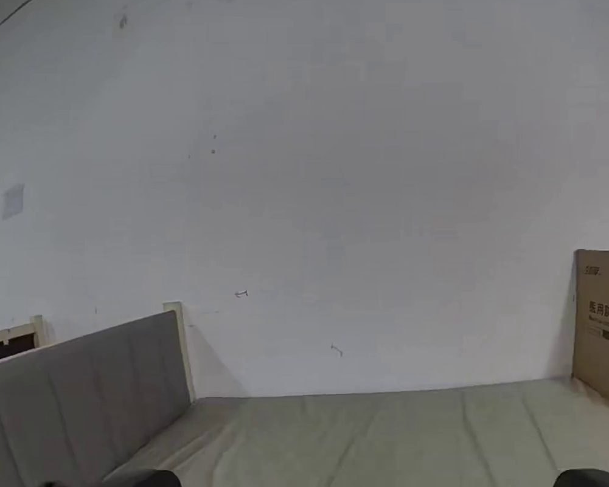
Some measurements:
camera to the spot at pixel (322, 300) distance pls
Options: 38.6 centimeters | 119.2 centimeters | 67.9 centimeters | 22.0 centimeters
119.2 centimeters
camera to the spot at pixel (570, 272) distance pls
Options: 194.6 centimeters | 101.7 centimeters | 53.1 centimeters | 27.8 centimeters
101.7 centimeters
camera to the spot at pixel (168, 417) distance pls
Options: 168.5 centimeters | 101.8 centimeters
101.8 centimeters
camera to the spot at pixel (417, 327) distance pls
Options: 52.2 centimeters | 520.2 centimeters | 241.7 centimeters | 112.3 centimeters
112.3 centimeters
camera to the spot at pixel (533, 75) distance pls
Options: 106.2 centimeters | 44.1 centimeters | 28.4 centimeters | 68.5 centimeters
106.2 centimeters
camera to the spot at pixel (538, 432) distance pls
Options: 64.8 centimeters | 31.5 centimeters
64.8 centimeters
